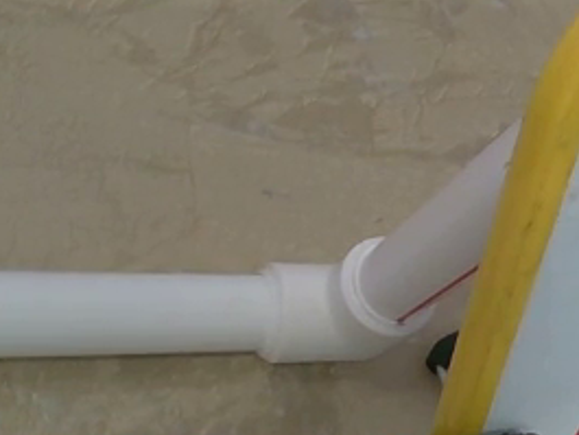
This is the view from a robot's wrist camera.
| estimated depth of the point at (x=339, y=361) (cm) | 33.9 |
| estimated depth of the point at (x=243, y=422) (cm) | 32.1 |
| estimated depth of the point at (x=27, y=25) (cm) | 35.7 |
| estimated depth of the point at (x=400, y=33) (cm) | 40.6 |
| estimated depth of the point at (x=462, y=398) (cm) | 13.0 |
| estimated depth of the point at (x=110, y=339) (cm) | 30.2 |
